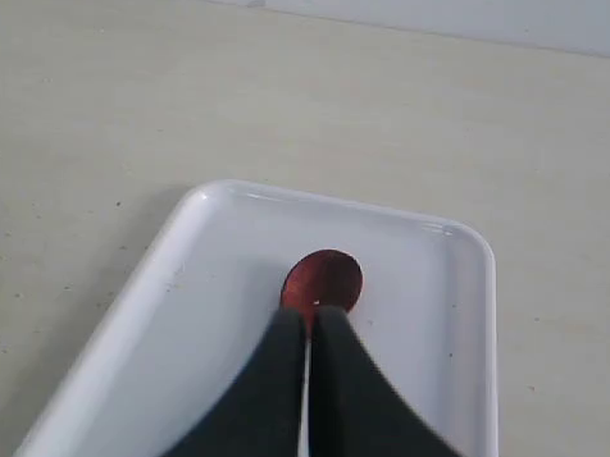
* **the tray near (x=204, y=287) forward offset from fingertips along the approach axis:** 226 mm
